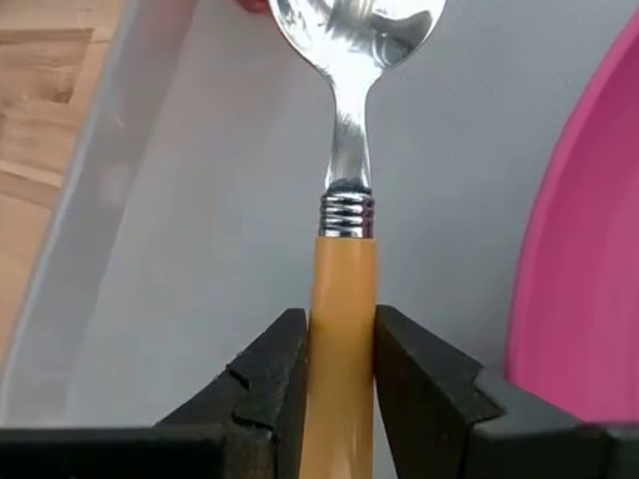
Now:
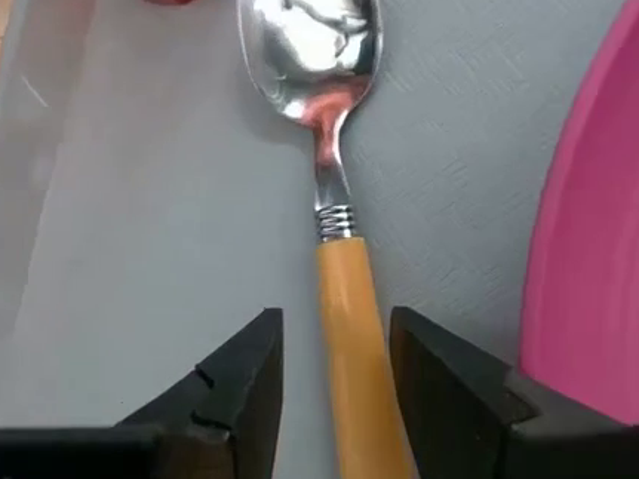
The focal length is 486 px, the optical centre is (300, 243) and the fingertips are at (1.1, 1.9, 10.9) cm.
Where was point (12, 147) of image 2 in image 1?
[106, 153]
